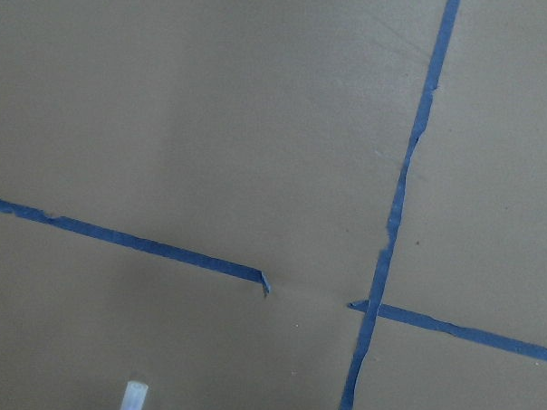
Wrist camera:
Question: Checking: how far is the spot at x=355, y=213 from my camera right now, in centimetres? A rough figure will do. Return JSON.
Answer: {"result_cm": 33}

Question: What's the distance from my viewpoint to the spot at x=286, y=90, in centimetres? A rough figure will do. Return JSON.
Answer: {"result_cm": 34}

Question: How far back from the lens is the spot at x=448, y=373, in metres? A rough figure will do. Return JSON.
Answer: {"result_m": 0.32}

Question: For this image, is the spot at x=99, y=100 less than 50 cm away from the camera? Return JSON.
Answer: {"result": true}

